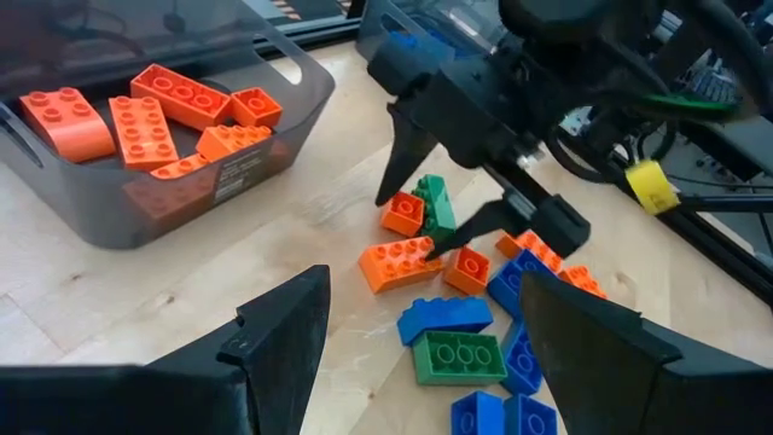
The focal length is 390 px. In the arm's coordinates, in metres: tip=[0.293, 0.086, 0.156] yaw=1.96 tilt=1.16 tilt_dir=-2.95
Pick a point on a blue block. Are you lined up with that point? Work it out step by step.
Blue block: at (439, 314)
Where the gripper would land if lowered straight down: below the image
Error right in the image: about 0.087 m
Error up in the image: about 0.084 m
Image right, in the arm's axes = (cos(yaw), sin(yaw)) = (cos(1.96), sin(1.96)) = (-0.379, 0.925)
Image up, in the arm's axes = (-sin(yaw), cos(yaw)) = (-0.925, -0.379)
Move = error right * image right + error up * image up = 0.087 * (-0.379, 0.925) + 0.084 * (-0.925, -0.379) = (-0.111, 0.049) m
Target = tip + move = (0.293, 0.086) + (-0.111, 0.049) = (0.182, 0.135) m
Distance to move = sqrt((-0.111)^2 + 0.049^2) = 0.121 m
Lined up (within 0.02 m)? 0.121 >= 0.02, so no
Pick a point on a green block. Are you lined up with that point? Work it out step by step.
Green block: at (457, 357)
Where the gripper would land if lowered straight down: below the image
Error right in the image: about 0.107 m
Error up in the image: about 0.061 m
Image right, in the arm's axes = (cos(yaw), sin(yaw)) = (cos(1.96), sin(1.96)) = (-0.379, 0.925)
Image up, in the arm's axes = (-sin(yaw), cos(yaw)) = (-0.925, -0.379)
Move = error right * image right + error up * image up = 0.107 * (-0.379, 0.925) + 0.061 * (-0.925, -0.379) = (-0.097, 0.076) m
Target = tip + move = (0.293, 0.086) + (-0.097, 0.076) = (0.196, 0.162) m
Distance to move = sqrt((-0.097)^2 + 0.076^2) = 0.123 m
Lined up (within 0.02 m)? 0.123 >= 0.02, so no
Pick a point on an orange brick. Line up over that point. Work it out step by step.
Orange brick: at (395, 267)
Where the gripper would land if lowered straight down: below the image
Error right in the image: about 0.058 m
Error up in the image: about 0.123 m
Image right, in the arm's axes = (cos(yaw), sin(yaw)) = (cos(1.96), sin(1.96)) = (-0.379, 0.925)
Image up, in the arm's axes = (-sin(yaw), cos(yaw)) = (-0.925, -0.379)
Move = error right * image right + error up * image up = 0.058 * (-0.379, 0.925) + 0.123 * (-0.925, -0.379) = (-0.136, 0.007) m
Target = tip + move = (0.293, 0.086) + (-0.136, 0.007) = (0.157, 0.093) m
Distance to move = sqrt((-0.136)^2 + 0.007^2) = 0.136 m
Lined up already (within 0.02 m)? 0.136 >= 0.02, so no
